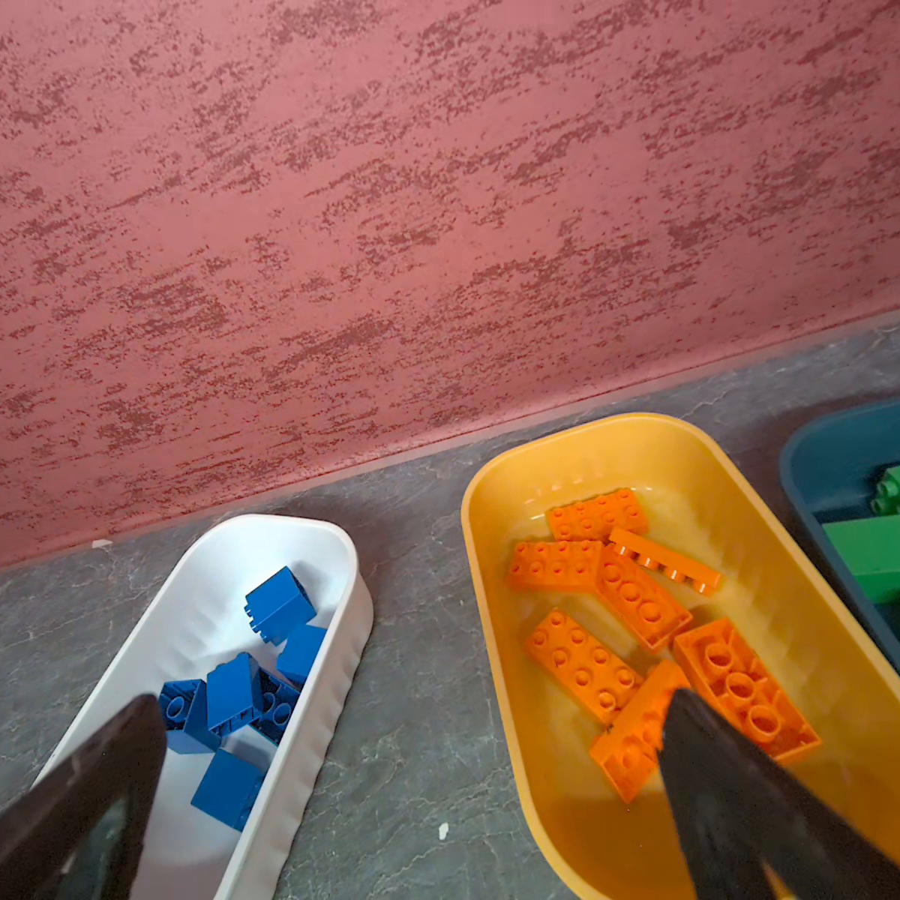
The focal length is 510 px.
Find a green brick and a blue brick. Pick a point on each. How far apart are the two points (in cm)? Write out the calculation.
Green brick: pixel (891, 564), depth ≈ 26.3 cm
Blue brick: pixel (276, 604), depth ≈ 38.5 cm
Offset in the image plane ≈ 35.6 cm
Depth offset = 38.5 − 26.3 = 12.2 cm
Straight-line distance = √(offset in the image plane² + depth offset²) = √(35.6² + 12.2²) = 37.6 cm
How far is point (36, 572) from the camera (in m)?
0.574
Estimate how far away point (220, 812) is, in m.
0.311
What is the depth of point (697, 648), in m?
0.284
